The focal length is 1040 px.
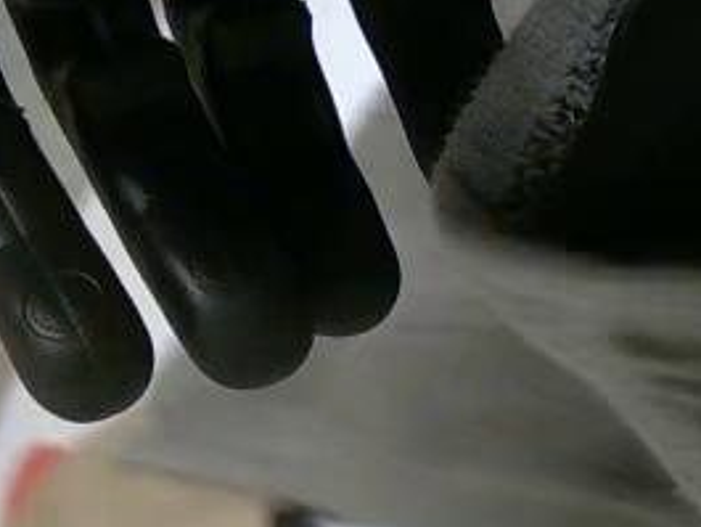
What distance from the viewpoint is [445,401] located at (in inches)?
10.63

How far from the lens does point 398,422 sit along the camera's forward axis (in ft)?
0.920

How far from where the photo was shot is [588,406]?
9.10 inches

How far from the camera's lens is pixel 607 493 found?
216mm

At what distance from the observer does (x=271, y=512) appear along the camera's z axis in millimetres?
286

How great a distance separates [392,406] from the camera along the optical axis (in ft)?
0.934

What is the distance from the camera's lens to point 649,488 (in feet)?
0.681
